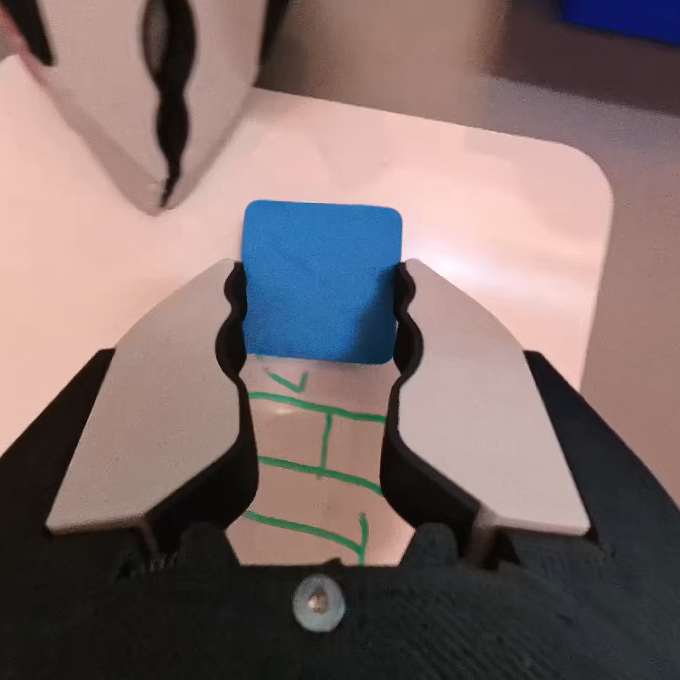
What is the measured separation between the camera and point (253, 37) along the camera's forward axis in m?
0.119

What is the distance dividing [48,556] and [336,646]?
0.039 metres

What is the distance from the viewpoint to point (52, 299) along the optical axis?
158mm

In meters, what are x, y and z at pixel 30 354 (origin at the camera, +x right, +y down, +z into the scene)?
(-0.114, 0.004, 0.159)

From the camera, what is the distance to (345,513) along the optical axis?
16.8 centimetres

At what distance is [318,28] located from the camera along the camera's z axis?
150 mm

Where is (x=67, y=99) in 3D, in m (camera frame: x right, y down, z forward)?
(-0.068, -0.061, 0.102)

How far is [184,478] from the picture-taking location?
69 millimetres

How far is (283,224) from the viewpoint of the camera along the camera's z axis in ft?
0.450

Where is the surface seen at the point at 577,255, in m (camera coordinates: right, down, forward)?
(0.084, -0.032, 0.160)

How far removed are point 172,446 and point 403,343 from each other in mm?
55

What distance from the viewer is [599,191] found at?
15.8 cm

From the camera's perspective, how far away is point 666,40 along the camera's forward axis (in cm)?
15.1

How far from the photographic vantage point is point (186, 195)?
0.154m

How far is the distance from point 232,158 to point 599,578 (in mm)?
152
